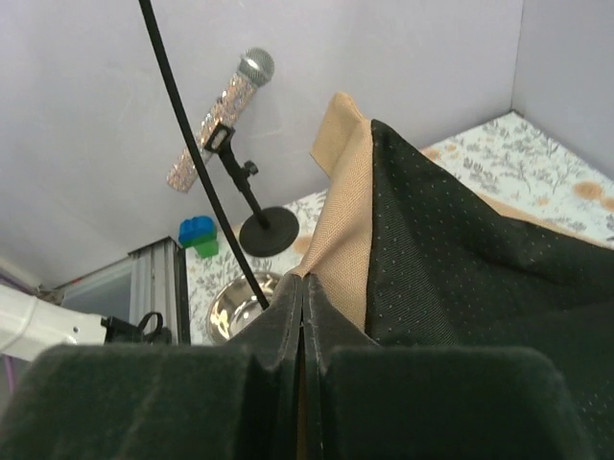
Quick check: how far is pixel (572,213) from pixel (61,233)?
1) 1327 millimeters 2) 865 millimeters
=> 2
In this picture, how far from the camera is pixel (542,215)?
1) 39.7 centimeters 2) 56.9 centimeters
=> 2
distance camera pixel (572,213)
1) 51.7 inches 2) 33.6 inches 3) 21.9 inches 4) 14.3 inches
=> 3
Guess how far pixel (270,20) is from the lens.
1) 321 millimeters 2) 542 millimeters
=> 2
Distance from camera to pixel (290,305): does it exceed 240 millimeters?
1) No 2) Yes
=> 1
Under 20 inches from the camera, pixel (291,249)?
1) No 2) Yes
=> 1
